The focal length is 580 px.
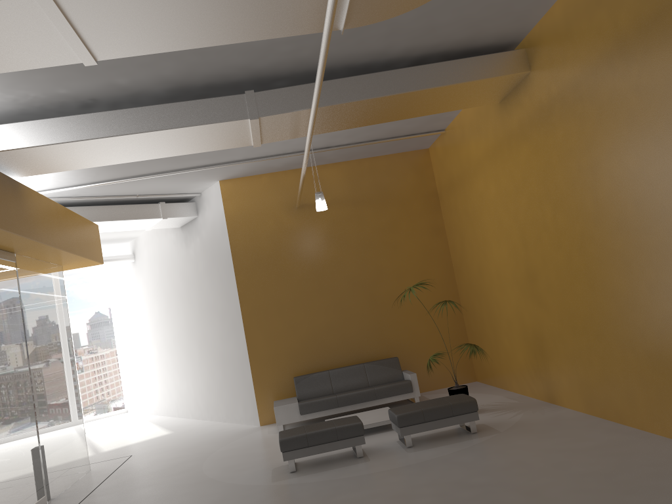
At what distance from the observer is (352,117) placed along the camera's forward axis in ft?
23.4

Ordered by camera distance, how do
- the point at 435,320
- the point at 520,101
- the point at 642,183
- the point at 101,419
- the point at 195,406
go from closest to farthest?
the point at 642,183, the point at 520,101, the point at 435,320, the point at 195,406, the point at 101,419

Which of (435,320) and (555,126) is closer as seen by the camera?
(555,126)

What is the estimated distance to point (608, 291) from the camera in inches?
239

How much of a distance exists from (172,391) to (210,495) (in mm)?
7661

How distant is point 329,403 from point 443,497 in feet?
14.8

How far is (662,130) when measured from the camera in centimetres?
488

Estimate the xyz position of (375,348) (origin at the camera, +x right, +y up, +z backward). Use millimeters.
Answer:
(728, -1774, -10665)

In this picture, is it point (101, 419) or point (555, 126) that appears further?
point (101, 419)

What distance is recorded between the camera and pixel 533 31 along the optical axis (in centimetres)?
666

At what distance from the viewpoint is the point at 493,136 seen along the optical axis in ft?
26.9

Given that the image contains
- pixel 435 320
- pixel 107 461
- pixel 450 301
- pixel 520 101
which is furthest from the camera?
pixel 435 320

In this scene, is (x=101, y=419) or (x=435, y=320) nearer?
(x=435, y=320)

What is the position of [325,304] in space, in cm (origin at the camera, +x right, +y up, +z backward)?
(-19, -97, -1067)

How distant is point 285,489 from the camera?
6.14 metres

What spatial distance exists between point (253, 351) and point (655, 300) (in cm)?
688

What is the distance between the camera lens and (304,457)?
291 inches

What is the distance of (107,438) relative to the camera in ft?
40.2

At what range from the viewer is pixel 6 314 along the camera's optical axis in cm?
723

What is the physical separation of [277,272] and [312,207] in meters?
1.38

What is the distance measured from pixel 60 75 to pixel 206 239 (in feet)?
19.3

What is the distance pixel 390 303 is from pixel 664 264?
6027 mm

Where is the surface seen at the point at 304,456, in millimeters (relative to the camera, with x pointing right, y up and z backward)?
(-363, -2381, -6780)
